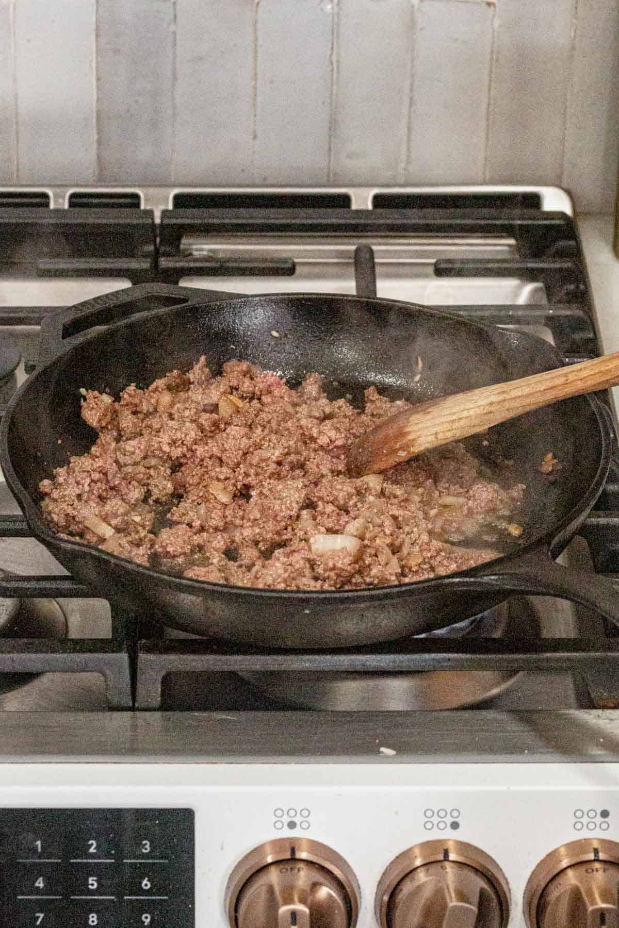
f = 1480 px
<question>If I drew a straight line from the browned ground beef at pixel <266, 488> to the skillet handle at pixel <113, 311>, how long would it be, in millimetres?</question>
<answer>135</answer>
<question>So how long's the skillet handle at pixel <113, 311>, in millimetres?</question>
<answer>108</answer>
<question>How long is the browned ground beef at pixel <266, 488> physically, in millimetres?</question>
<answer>237</answer>
